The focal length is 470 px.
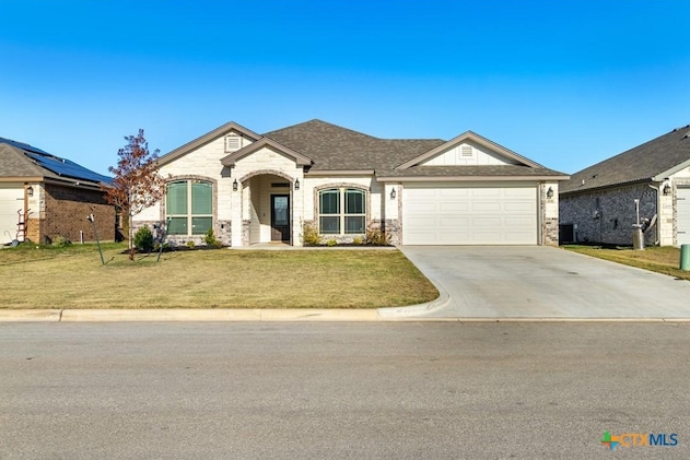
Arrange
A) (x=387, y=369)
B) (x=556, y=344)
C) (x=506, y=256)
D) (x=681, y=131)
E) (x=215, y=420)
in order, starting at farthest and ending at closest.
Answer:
1. (x=681, y=131)
2. (x=506, y=256)
3. (x=556, y=344)
4. (x=387, y=369)
5. (x=215, y=420)

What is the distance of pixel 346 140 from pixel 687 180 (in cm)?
1603

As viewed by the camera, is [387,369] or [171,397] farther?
[387,369]

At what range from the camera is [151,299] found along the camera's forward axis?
948 cm

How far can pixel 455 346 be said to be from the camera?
6.57 m

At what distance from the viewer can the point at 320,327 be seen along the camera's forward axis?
777 cm

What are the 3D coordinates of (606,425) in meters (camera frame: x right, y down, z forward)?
(2.21, 1.66, 4.02)

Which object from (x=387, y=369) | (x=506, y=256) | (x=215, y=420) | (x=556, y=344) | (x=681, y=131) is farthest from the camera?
(x=681, y=131)

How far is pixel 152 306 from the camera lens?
885 cm

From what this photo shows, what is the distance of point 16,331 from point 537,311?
8879mm

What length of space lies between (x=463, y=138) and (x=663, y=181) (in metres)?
8.91

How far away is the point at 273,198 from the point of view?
935 inches

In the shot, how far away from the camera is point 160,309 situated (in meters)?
8.61

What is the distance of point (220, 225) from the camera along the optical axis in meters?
21.8

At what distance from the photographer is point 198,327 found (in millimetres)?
7812

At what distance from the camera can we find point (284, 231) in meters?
24.0

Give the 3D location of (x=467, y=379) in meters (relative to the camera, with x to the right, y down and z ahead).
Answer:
(1.33, 1.63, 5.15)

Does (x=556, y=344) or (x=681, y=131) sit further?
(x=681, y=131)

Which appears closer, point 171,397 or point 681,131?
point 171,397

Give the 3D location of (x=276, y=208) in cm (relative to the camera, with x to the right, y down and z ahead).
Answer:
(-346, -110, 2378)

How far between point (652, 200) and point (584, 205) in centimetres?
681

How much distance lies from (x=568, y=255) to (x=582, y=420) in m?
14.7

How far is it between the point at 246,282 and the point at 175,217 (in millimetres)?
11895
